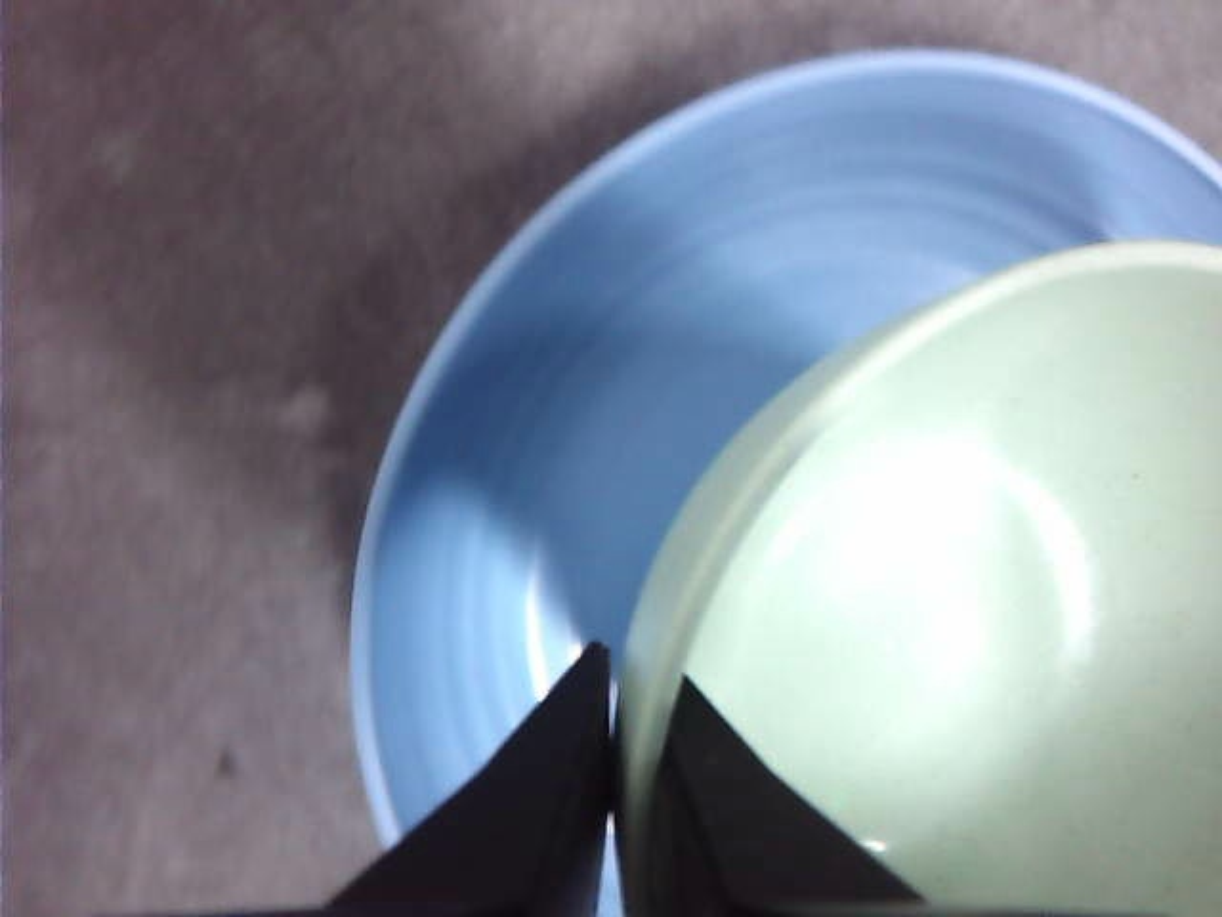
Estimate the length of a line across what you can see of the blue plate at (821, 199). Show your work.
Real span: about 15.8 cm
Edges: (354, 603), (1075, 80)
Apparent span = sqrt((1075 - 354)^2 + (603 - 80)^2) = 891 px
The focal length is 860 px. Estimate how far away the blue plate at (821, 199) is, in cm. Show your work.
Depth = focal length * real span / apparent span = 860 * 15.8 / 891 = 15.3 cm
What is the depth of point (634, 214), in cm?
15.5
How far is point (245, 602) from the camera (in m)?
0.169
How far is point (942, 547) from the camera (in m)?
0.162
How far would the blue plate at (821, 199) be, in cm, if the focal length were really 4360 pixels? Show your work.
Depth = focal length * real span / apparent span = 4360 * 15.8 / 891 = 77.3 cm
